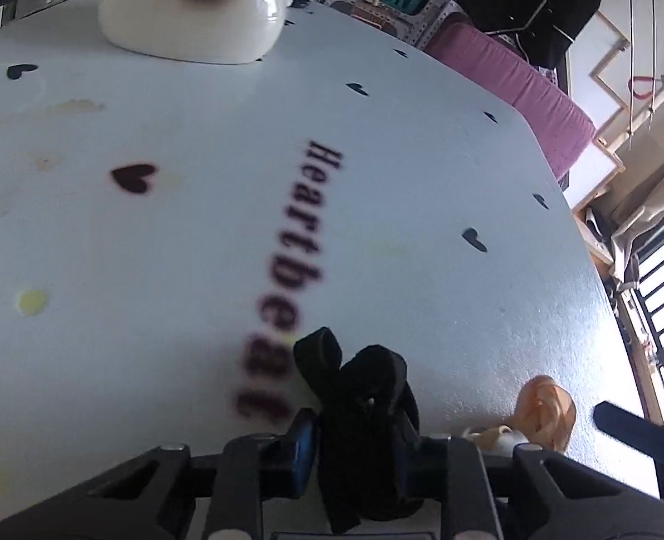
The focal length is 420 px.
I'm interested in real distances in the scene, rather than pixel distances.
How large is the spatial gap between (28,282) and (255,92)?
0.792 feet

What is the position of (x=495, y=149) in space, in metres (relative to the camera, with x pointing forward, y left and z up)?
(0.497, -0.209, 0.162)

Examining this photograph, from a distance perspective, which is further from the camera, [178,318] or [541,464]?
[178,318]

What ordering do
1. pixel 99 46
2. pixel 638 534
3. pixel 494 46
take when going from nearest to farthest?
pixel 638 534, pixel 99 46, pixel 494 46

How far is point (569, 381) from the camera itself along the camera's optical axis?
10.54 inches

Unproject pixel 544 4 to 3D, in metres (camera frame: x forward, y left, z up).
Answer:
(1.161, -0.753, 1.017)

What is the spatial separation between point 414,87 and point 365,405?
1.552ft

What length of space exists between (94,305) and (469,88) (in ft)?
2.207

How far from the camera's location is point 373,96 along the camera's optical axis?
0.422m

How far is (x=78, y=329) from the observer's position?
14.8 cm

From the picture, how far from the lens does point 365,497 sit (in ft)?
0.440

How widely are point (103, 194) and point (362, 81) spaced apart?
33.5 cm

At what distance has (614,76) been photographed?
1.349 metres

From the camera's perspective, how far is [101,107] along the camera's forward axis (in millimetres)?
237

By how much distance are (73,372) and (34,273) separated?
0.054 metres

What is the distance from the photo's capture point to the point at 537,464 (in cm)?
7.8

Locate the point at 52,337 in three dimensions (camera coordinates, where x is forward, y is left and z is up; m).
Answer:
(0.140, 0.114, -0.023)

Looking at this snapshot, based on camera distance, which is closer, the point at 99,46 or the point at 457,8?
the point at 99,46

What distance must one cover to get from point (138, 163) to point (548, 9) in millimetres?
1603

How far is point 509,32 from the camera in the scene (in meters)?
1.288

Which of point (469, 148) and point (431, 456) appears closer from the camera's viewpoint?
point (431, 456)

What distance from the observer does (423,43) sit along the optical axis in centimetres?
140.7

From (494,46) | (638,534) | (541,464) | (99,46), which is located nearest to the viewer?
(638,534)
